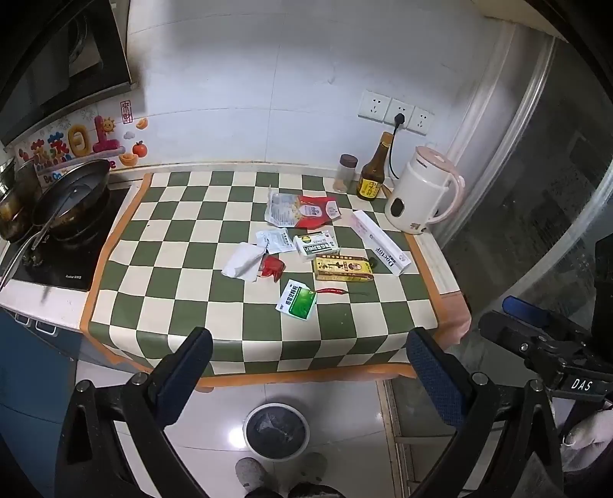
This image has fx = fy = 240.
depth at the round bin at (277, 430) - 84.8 centimetres
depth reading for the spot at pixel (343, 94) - 55.7 centimetres
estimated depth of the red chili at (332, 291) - 51.2 centimetres
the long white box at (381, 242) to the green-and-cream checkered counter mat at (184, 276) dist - 47.6 centimetres
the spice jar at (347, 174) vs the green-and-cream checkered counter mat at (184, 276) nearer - the green-and-cream checkered counter mat
